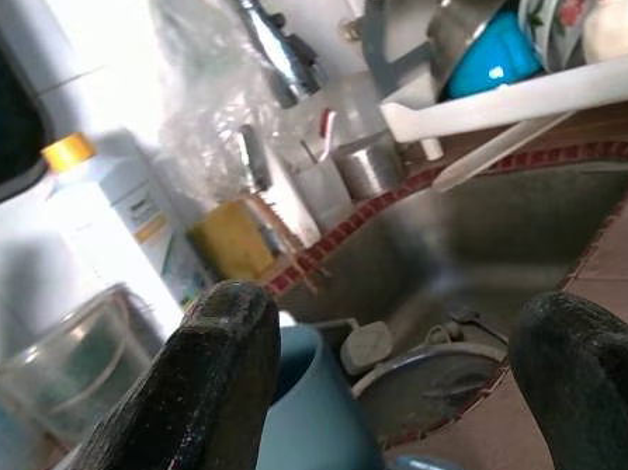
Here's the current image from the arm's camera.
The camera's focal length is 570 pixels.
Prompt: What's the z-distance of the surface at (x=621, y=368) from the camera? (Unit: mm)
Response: 69 millimetres.

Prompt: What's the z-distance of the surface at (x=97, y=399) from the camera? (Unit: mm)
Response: 475 millimetres.

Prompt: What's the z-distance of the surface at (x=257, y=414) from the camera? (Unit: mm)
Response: 87 millimetres.

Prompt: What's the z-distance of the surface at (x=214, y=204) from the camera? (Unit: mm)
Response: 652 millimetres.

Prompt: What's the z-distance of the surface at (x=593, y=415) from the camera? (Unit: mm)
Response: 72 millimetres.

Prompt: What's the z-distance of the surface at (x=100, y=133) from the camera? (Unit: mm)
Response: 612 millimetres.

